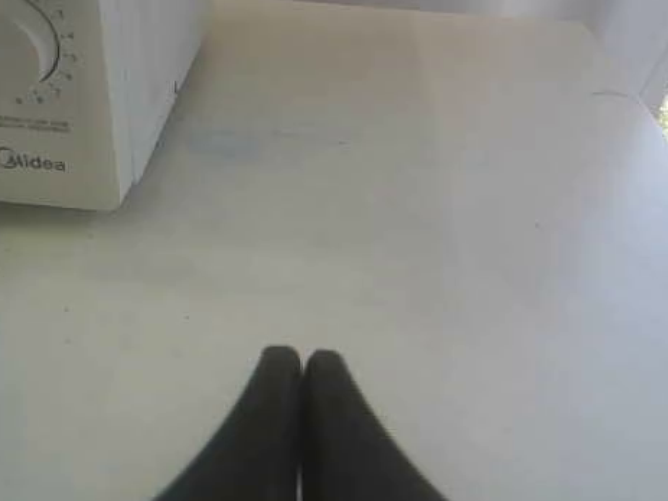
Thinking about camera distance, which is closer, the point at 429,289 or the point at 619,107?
the point at 429,289

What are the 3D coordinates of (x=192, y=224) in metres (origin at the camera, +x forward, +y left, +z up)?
(0.405, 0.081, 0.015)

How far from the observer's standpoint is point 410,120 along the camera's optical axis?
1.727 feet

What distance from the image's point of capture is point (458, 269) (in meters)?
0.392

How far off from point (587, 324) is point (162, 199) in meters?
0.246

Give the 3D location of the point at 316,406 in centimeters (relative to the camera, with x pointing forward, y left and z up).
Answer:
(9.6, 0.2, -2.1)

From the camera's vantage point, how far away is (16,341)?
12.81 inches

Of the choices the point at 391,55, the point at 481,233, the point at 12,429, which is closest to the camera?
the point at 12,429

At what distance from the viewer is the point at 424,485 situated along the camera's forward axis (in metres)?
0.080

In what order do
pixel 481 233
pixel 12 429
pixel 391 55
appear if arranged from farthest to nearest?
pixel 391 55, pixel 481 233, pixel 12 429

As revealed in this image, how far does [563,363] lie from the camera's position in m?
0.344

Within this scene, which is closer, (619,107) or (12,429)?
(12,429)

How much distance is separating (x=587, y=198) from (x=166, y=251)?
0.874 ft

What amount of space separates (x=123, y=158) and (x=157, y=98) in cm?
7.8

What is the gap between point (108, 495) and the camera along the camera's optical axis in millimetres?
270

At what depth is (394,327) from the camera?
353 millimetres

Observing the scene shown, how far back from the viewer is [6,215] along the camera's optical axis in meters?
0.396

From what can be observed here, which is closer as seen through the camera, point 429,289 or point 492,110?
point 429,289

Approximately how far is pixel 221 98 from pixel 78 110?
0.668 feet

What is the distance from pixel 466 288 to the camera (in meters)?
0.381

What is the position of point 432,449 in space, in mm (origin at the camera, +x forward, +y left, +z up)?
(299, -40, -81)

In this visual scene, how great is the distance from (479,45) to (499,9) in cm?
15.9

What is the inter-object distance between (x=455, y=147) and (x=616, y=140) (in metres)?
0.125
